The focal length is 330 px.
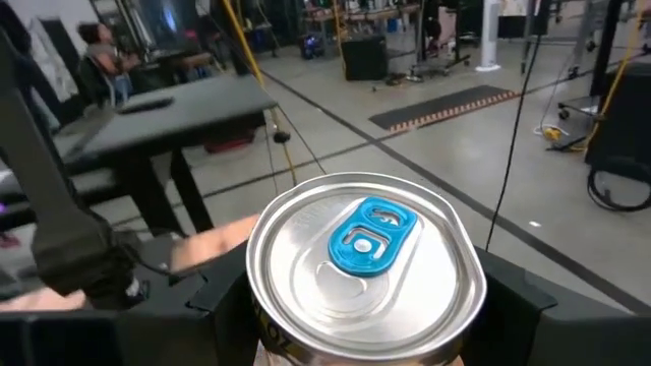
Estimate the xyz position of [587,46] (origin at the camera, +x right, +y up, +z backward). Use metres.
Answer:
(2.585, 1.356, -3.185)

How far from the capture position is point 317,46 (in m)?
5.530

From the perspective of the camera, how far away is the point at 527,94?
10.580 feet

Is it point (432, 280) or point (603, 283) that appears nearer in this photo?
point (432, 280)

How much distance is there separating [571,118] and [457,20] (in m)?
2.300

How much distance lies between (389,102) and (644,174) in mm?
2372

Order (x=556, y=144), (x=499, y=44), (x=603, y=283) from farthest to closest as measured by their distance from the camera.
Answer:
1. (x=499, y=44)
2. (x=556, y=144)
3. (x=603, y=283)

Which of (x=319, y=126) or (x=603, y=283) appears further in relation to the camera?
(x=319, y=126)

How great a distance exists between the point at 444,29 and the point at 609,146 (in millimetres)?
3085

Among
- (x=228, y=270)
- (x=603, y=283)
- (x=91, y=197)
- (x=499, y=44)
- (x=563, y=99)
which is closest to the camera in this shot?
(x=228, y=270)

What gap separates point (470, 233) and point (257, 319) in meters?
1.805

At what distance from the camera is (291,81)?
517.5 cm

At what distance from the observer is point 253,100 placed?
2.835 feet

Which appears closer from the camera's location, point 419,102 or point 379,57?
point 419,102

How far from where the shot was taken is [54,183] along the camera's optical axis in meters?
0.374

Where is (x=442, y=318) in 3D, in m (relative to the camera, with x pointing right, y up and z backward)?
(0.029, -0.033, -0.080)

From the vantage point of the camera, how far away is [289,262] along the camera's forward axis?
3.72 inches

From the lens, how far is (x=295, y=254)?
0.096m

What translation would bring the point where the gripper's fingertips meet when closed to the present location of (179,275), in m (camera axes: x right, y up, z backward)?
(-0.226, -0.117, -0.383)

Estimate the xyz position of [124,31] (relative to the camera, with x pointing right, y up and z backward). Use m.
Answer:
(-2.370, 1.839, -3.892)

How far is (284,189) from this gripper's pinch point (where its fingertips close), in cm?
229.7

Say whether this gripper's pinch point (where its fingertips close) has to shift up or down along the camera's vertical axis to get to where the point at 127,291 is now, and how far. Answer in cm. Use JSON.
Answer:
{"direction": "down", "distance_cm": 12.5}

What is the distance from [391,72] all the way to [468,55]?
112.3 centimetres

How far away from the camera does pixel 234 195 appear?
2.437 metres

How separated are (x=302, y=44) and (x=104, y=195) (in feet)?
17.537

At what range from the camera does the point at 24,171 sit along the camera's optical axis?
36.3cm

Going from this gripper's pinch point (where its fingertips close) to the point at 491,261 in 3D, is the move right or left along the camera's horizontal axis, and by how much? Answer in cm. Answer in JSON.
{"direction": "right", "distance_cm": 3.0}
